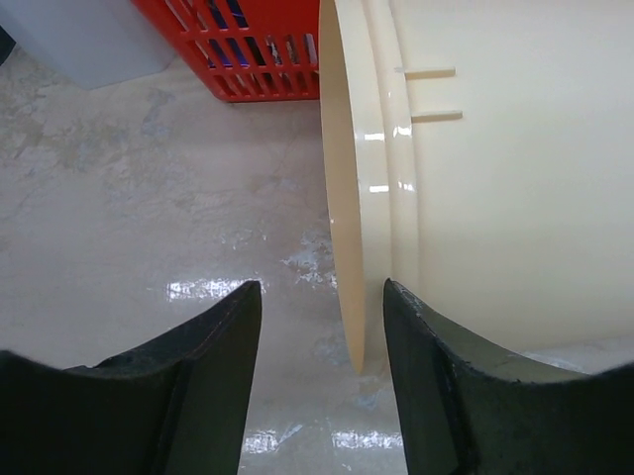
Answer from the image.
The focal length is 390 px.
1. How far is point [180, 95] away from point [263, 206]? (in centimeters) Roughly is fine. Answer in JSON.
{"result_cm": 16}
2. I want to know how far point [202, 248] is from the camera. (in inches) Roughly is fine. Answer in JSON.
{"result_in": 15}
